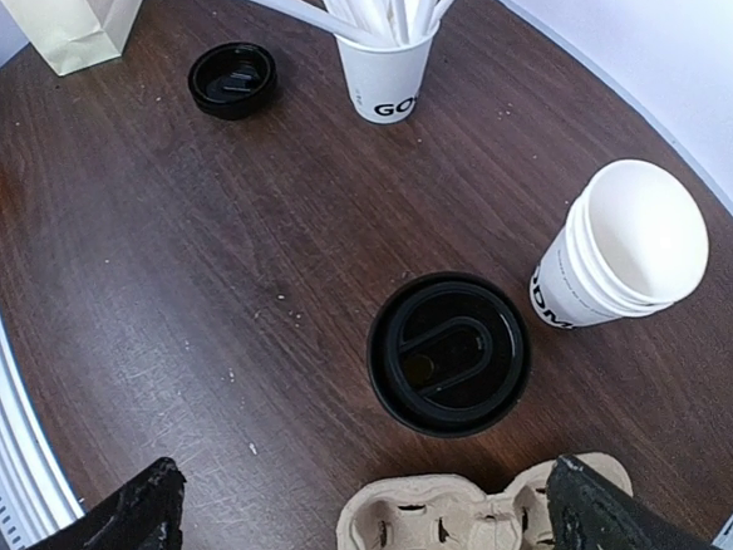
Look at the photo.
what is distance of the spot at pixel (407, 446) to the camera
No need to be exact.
31 centimetres.
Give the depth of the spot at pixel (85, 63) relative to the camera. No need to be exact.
44 centimetres.
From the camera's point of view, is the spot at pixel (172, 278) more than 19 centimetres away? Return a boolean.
True
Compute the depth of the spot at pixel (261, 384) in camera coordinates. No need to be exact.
32 centimetres.
